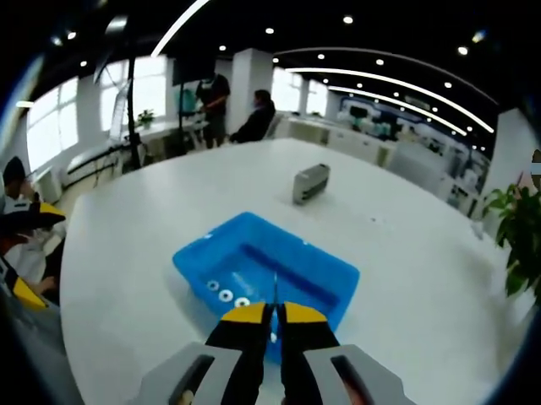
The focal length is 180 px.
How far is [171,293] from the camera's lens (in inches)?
7.22

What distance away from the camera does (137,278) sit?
0.187 meters

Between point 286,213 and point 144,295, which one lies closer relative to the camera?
point 144,295

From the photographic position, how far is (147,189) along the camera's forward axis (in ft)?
1.300

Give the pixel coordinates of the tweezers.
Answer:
[275, 289]

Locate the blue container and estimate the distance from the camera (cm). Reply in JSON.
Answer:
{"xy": [266, 270], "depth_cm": 23.1}

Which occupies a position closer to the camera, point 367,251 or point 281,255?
point 281,255

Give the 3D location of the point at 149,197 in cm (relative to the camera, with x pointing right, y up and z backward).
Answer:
(-30.1, 4.6, -36.4)

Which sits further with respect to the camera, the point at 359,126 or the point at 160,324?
the point at 359,126

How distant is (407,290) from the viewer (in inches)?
8.06

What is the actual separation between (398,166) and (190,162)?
4.458 ft

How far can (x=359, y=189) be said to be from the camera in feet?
1.642

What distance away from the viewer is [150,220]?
29.3 centimetres

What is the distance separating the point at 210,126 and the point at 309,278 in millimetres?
2399

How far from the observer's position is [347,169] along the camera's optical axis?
65.5cm

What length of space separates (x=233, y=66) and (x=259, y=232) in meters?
4.190

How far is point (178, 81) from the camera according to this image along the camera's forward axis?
3.685 feet

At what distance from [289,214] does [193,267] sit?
0.691 ft

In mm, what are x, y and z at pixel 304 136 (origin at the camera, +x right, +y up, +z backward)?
(609, 1503, -3118)
